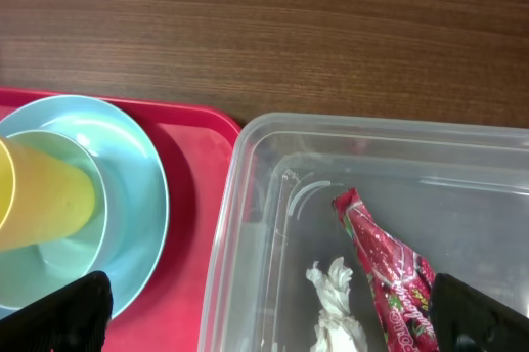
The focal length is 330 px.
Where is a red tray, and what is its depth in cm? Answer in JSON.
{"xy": [192, 132], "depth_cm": 26.5}
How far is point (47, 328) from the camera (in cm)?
6.9
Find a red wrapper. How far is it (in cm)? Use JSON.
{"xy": [399, 271], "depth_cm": 21.3}
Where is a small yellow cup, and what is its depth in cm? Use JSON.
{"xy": [19, 196], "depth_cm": 18.0}
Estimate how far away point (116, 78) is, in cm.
28.6
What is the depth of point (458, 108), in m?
0.24
